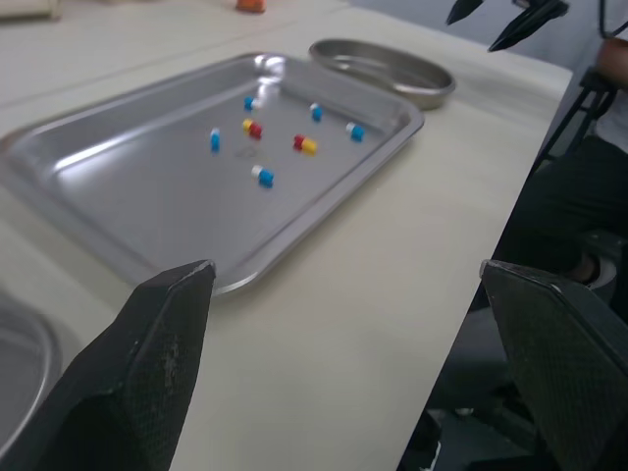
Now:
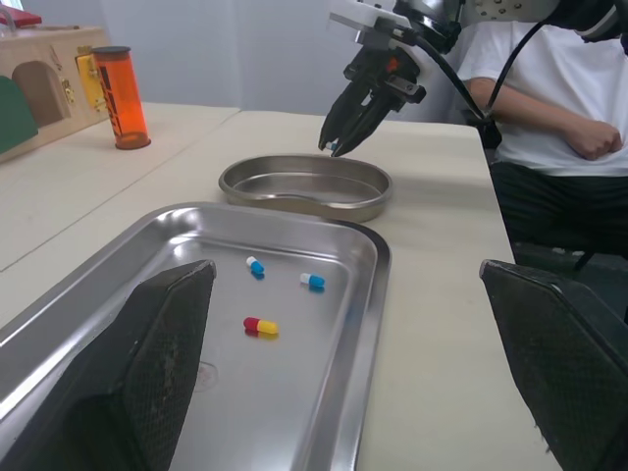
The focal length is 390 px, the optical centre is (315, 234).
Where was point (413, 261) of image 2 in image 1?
[442, 144]
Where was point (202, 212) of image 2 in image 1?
[287, 63]
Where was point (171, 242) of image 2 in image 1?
[258, 80]
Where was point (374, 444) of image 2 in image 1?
[352, 222]
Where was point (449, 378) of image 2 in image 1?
[426, 211]
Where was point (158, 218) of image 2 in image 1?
[253, 59]
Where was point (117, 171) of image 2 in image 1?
[231, 26]
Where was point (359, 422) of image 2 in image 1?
[345, 193]
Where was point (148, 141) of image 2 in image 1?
[263, 10]
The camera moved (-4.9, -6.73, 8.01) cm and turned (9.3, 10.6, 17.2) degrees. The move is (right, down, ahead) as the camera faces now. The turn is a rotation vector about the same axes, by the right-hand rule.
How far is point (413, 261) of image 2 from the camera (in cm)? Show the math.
Same point in image 1: (442, 144)
Lens distortion: small
Without the rotation = (442, 144) rotated by (-9.3, -10.6, -17.2) degrees = (344, 189)
Shift in y = 189 - 261 = -72 px
Pixels from centre = 189 - 234 = -45 px
Depth = (focal length * move down - pixels from centre * move ahead) / shift = (390 * (-6.73) - (-45) * 8.01) / (-72) = (-2624.7 - (-360.45)) / (-72) = -2264.25 / (-72) = 31.4 cm
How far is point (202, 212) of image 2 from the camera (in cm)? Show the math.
Same point in image 1: (287, 63)
Lens distortion: small
Without the rotation = (287, 63) rotated by (-9.3, -10.6, -17.2) degrees = (177, 154)
Shift in y = 154 - 212 = -58 px
Pixels from centre = 154 - 234 = -80 px
Depth = (focal length * move down - pixels from centre * move ahead) / shift = (390 * (-6.73) - (-80) * 8.01) / (-58) = (-2624.7 - (-640.8)) / (-58) = -1983.9 / (-58) = 34.2 cm
